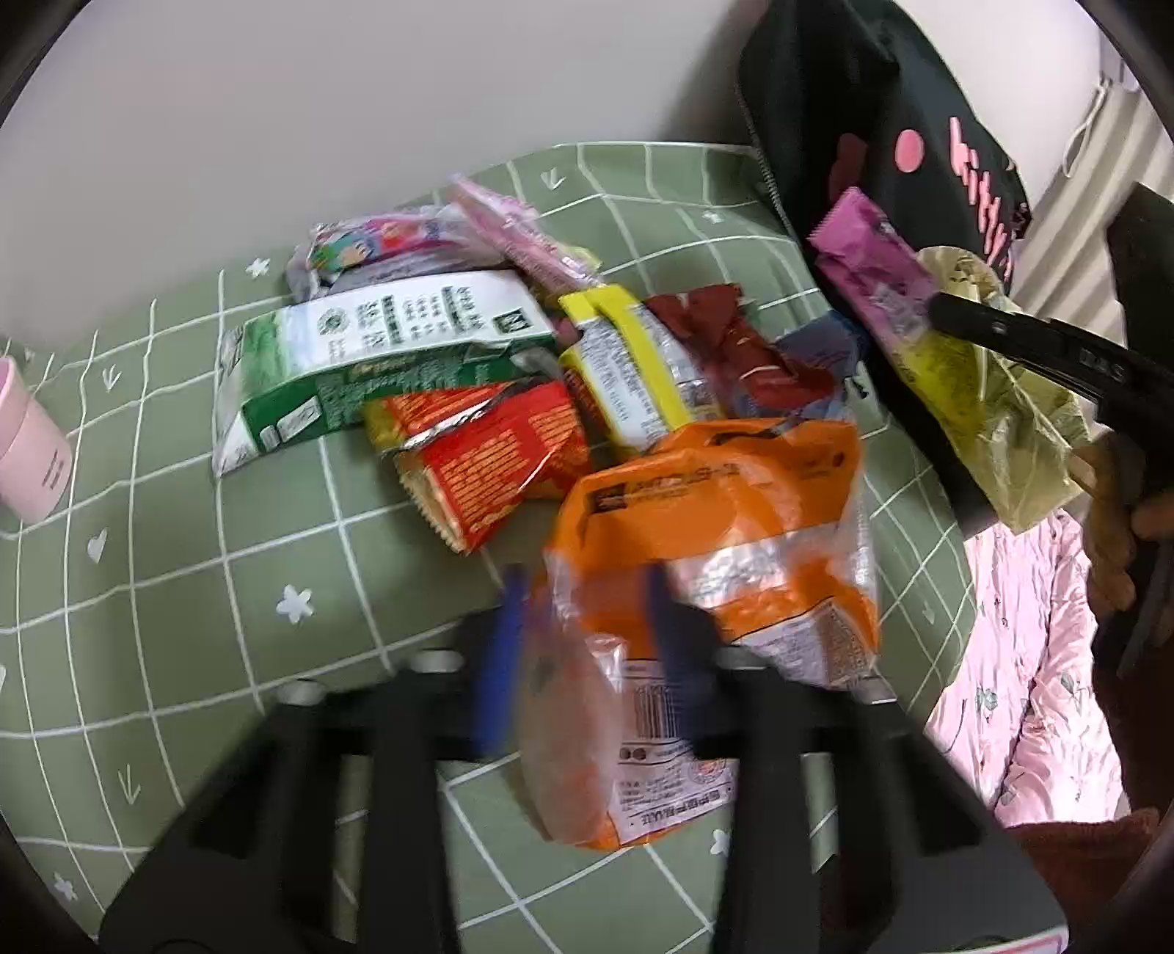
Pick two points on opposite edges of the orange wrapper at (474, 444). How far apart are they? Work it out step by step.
Real span ≈ 7.6 cm
Opposite edges: (404, 486), (565, 390)
Apparent span = √((565 − 404)² + (486 − 390)²) = 187 px
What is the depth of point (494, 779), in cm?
12.1
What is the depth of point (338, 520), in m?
0.15
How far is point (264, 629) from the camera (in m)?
0.12
